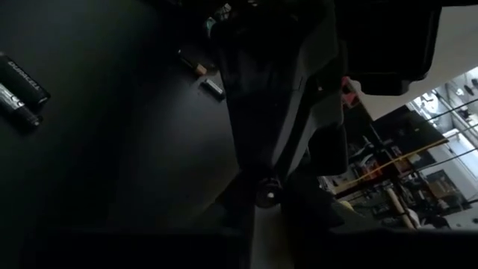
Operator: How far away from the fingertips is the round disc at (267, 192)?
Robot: 22mm
